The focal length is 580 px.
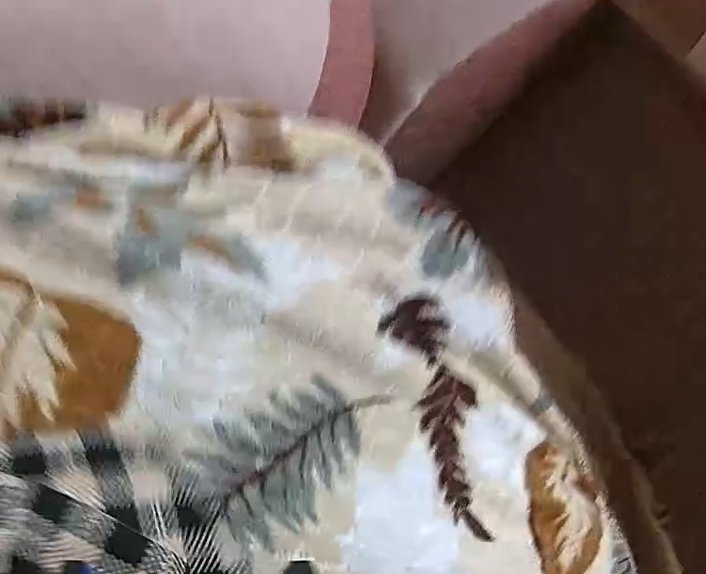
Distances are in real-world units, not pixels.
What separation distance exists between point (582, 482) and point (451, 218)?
0.833ft

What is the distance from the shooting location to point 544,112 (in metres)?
0.632

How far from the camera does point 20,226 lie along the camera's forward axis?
275 millimetres

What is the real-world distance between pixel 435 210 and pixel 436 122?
6.66 inches

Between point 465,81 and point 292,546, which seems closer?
point 292,546

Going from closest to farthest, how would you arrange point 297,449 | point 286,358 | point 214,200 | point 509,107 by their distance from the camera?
1. point 297,449
2. point 286,358
3. point 214,200
4. point 509,107

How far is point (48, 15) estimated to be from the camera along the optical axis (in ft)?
1.014

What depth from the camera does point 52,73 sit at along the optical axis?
12.94 inches

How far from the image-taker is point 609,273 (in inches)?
23.14

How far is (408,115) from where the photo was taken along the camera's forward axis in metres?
0.595

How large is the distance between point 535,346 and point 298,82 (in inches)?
12.54

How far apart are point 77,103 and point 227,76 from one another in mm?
119

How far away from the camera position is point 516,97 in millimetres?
645

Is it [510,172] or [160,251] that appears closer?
[160,251]

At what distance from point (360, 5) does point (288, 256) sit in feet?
1.005

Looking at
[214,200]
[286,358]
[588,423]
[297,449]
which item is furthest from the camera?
[588,423]

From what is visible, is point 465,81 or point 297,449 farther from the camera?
point 465,81

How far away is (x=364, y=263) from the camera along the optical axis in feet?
1.453

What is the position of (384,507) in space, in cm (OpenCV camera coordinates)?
(2.1, 12.2, 31.2)

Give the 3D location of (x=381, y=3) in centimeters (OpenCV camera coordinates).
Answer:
(5.0, -31.6, 59.5)

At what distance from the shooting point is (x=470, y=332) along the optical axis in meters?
0.452

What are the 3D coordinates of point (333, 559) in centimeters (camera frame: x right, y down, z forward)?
(-0.6, 13.1, 26.1)

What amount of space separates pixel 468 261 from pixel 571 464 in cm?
19.5
